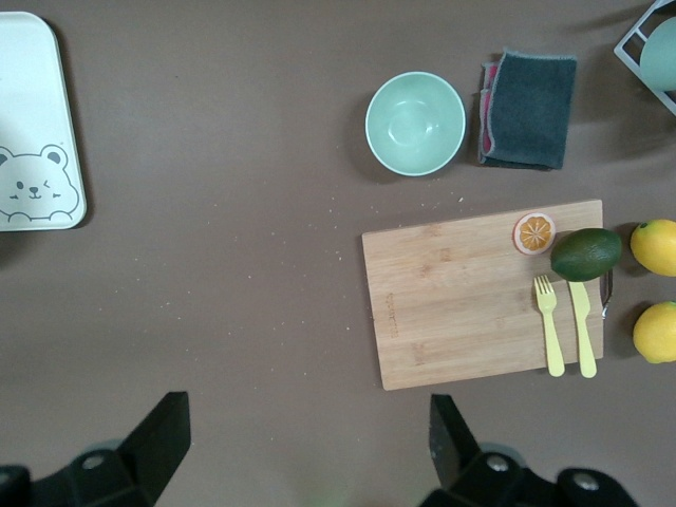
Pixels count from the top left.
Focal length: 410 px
pixel (x=141, y=429) vs pixel (x=184, y=16), which is further away
pixel (x=184, y=16)
What depth would a depth sensor at the camera report for pixel (x=168, y=472) in cm?
13.2
How far back from the lens is pixel (x=100, y=386) in cm?
61.8
Depth estimate for pixel (x=163, y=252), please. Give it in cm.
57.6
Compute the depth of pixel (x=515, y=353) in camera coordinates. Give it in cm.
59.7
Say the depth of pixel (x=611, y=325). Give it in cm.
60.1
